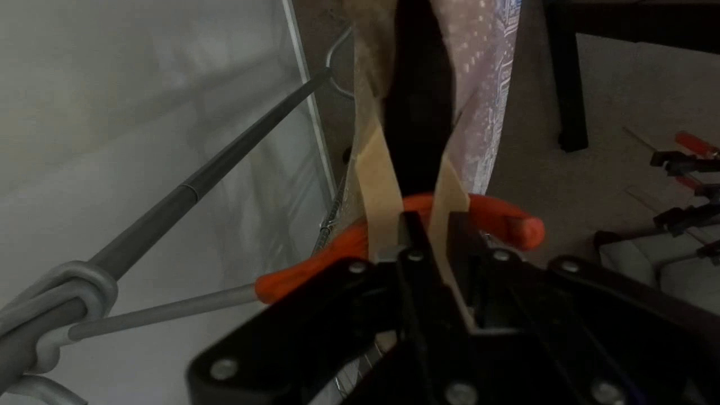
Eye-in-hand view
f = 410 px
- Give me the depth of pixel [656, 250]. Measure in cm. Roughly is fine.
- 152 cm
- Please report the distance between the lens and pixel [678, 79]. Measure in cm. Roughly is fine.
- 144 cm
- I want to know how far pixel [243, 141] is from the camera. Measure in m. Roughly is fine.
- 0.62 m
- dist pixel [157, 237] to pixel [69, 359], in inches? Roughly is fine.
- 7 in
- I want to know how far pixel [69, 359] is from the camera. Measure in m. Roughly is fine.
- 0.45 m
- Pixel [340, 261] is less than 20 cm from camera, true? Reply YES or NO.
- YES
